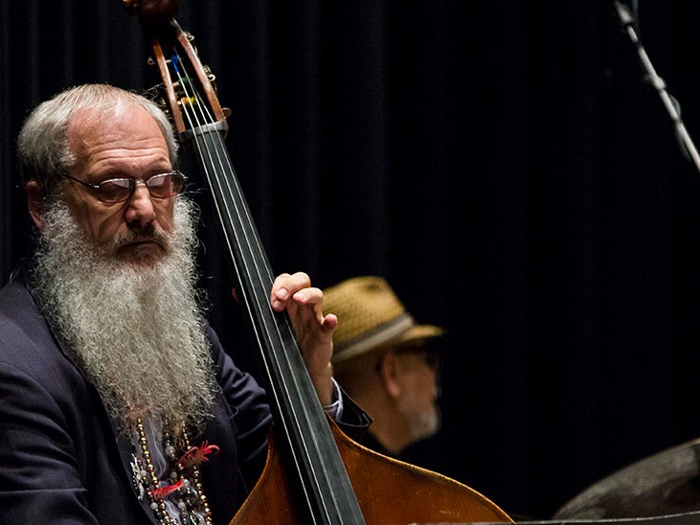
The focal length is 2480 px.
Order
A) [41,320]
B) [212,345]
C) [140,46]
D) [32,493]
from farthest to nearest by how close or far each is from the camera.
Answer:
[140,46] > [212,345] > [41,320] > [32,493]

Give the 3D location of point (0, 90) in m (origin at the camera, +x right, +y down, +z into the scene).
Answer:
(-0.71, -0.35, 5.06)

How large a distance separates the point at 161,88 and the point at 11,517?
137 centimetres

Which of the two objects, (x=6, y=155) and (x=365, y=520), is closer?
(x=365, y=520)

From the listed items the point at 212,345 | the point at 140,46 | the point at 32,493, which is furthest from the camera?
the point at 140,46

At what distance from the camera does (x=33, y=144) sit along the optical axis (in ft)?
13.8

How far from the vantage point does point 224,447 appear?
4.21m

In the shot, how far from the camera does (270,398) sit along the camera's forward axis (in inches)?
142

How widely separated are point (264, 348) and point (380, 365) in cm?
253

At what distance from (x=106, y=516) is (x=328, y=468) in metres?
0.41

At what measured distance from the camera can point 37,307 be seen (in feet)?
13.1

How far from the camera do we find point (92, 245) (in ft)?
13.4

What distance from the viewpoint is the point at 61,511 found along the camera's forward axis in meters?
3.32

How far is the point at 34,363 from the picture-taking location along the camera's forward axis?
3654mm

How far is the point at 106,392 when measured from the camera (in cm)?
388

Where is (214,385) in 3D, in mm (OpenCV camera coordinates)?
(-239, 218, 4388)

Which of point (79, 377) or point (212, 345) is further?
point (212, 345)

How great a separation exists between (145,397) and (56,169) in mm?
430

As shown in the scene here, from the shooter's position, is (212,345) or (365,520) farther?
(212,345)

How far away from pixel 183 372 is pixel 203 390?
63 mm

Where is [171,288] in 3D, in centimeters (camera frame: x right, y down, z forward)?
(-30, 4, 423)

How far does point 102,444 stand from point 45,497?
48 cm

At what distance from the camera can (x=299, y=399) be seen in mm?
3605
